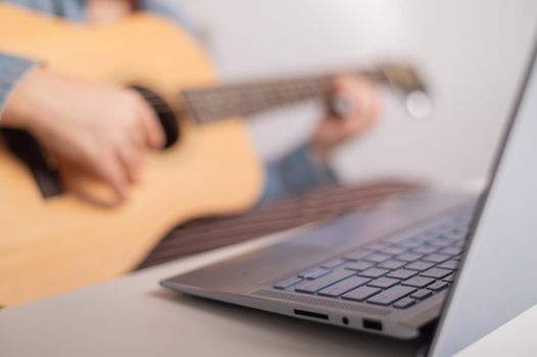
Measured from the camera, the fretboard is one hundred forty-nine centimetres away.
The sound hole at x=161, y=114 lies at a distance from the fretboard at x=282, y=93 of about twenty-six centimetres.
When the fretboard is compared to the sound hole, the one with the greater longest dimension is the fretboard.
